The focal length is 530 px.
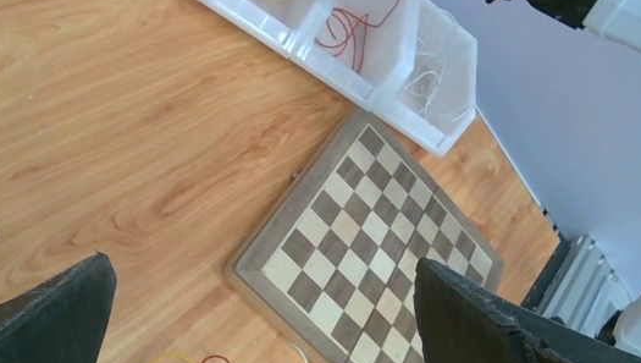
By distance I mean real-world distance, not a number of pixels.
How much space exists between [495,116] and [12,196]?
768mm

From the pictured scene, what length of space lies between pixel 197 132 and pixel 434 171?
348 mm

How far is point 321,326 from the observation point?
1.634ft

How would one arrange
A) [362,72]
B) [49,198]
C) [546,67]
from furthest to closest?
[546,67]
[362,72]
[49,198]

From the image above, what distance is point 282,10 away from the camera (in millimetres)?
654

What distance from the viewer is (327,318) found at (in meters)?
0.506

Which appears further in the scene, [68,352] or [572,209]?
[572,209]

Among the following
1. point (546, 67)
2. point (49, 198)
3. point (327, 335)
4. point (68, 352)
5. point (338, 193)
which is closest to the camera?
point (68, 352)

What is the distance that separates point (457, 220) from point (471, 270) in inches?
2.52

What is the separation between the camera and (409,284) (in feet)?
1.936

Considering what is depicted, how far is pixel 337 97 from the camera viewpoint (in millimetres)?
667

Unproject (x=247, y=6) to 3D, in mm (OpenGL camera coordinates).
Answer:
(-79, 186, -565)

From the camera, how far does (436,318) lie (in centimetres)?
13.2

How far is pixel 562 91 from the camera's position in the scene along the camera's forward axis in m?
0.851

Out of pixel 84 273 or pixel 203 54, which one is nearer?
pixel 84 273

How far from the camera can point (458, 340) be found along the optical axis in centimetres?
11.7

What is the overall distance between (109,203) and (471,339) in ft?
1.288

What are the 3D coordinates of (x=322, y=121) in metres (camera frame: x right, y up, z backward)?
(0.001, 0.070, -0.635)

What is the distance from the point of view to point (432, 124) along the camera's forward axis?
2.295 feet

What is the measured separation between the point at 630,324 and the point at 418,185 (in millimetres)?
266

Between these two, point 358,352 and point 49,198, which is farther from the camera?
point 358,352

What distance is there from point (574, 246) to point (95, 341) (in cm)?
90.4

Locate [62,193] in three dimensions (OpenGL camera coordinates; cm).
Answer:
(-21.4, -1.0, -41.8)
